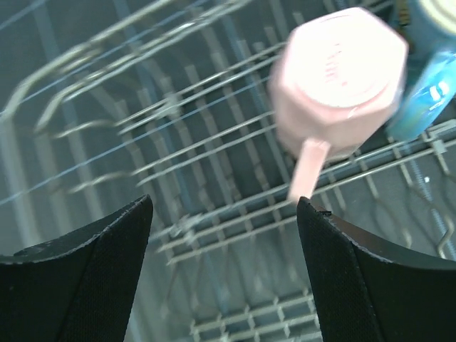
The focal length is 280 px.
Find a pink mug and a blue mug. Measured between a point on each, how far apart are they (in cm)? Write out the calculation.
Pink mug: at (336, 85), depth ≈ 13.7 cm
Blue mug: at (425, 21), depth ≈ 13.9 cm
Offset across the image ≈ 5.7 cm
Depth offset = 13.9 − 13.7 = 0.2 cm
Total distance = √(offset across the image² + depth offset²) = √(5.7² + 0.2²) = 5.7 cm
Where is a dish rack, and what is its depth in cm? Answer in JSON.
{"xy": [154, 107], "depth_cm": 29.1}
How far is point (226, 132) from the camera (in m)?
0.269
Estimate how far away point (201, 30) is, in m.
0.281
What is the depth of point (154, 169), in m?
0.291
